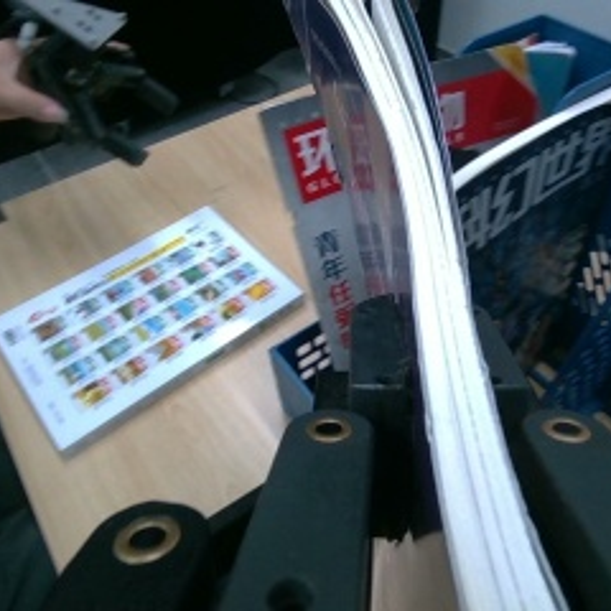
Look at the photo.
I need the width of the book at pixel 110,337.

Looks like 25.5 cm.

